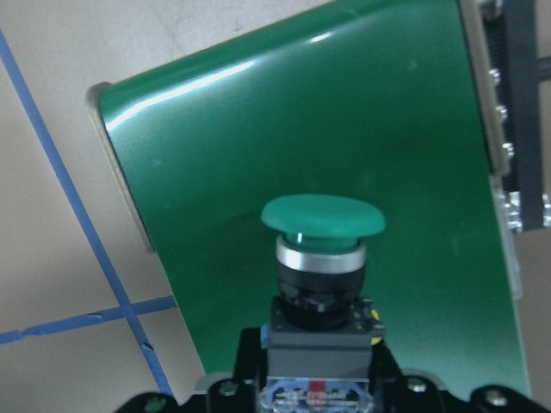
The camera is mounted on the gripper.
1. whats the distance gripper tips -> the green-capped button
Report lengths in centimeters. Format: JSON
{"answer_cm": 6.1}
